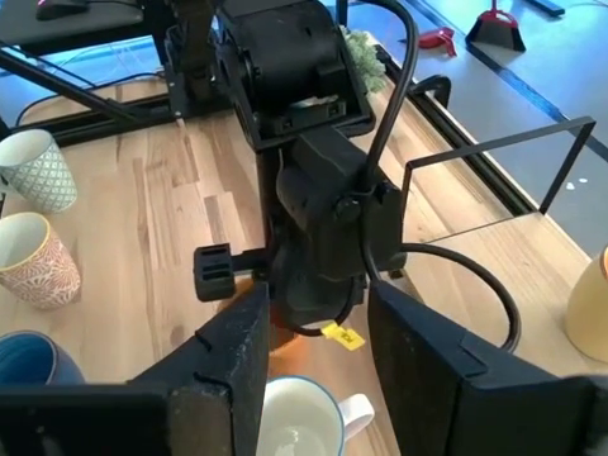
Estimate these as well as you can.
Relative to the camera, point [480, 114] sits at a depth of 2.140 m.
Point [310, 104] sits 0.260 m from the camera.
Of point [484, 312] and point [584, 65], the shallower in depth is point [484, 312].
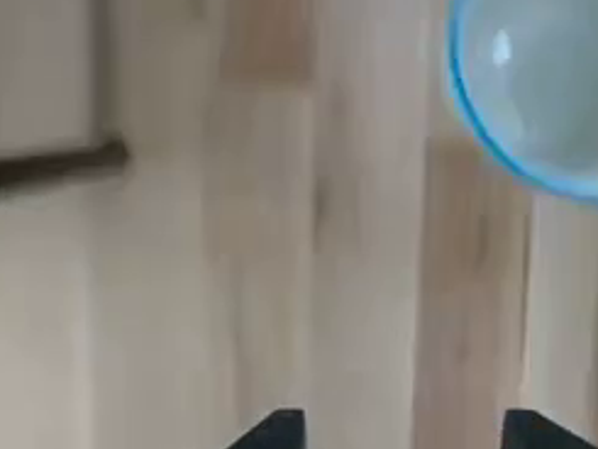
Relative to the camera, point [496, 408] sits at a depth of 0.315 m.
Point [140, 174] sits 0.322 m from the camera.
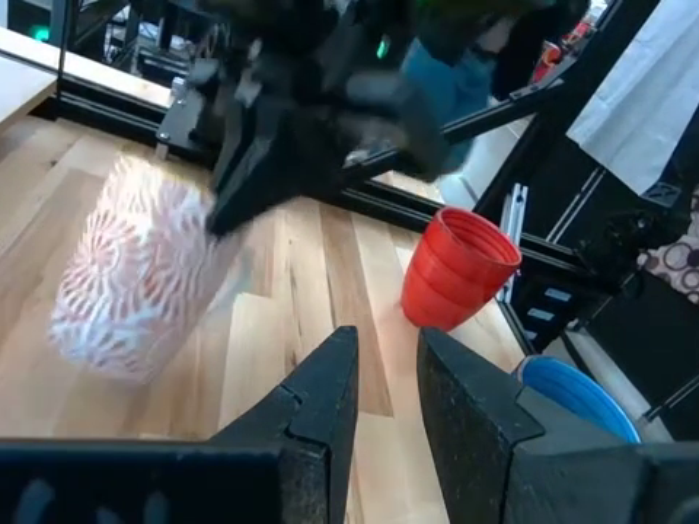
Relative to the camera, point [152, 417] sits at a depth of 0.282 m.
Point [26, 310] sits 0.302 m from the camera.
